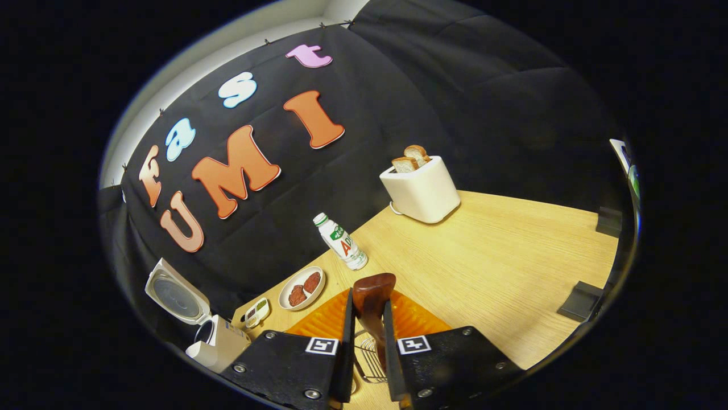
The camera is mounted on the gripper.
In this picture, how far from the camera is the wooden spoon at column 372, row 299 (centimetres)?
10.5 centimetres from the camera.
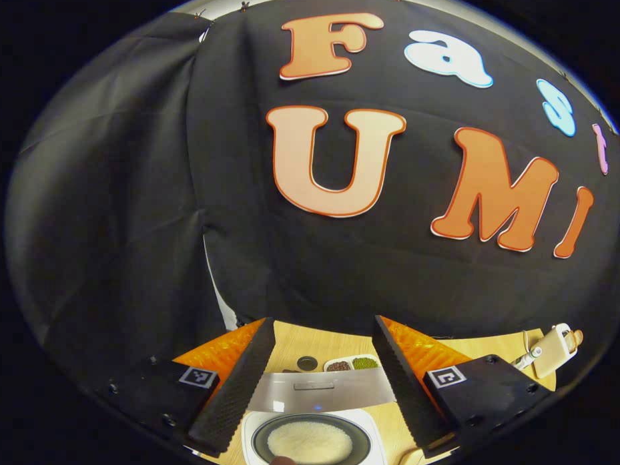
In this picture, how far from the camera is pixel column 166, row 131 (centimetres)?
43.9 centimetres from the camera.
